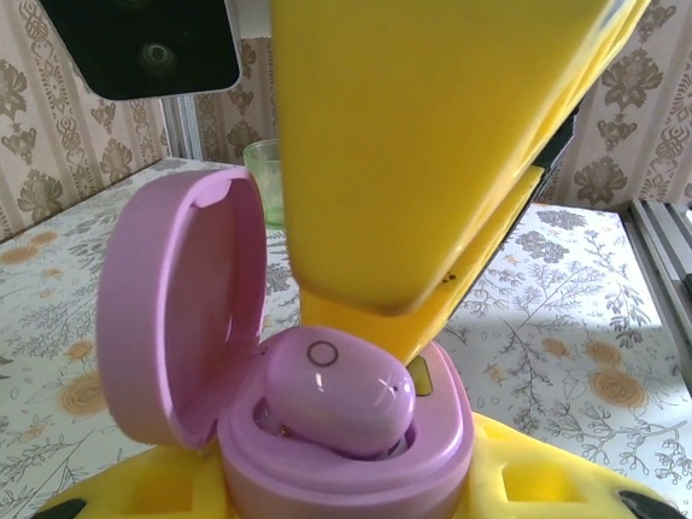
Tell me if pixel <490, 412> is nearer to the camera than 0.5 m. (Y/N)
Y
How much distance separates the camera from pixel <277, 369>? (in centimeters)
6.5 cm
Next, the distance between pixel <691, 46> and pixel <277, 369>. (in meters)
0.704 m
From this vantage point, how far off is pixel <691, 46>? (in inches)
22.2 in
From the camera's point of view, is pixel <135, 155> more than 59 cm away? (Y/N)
Y
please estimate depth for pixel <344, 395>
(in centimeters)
6.2 cm
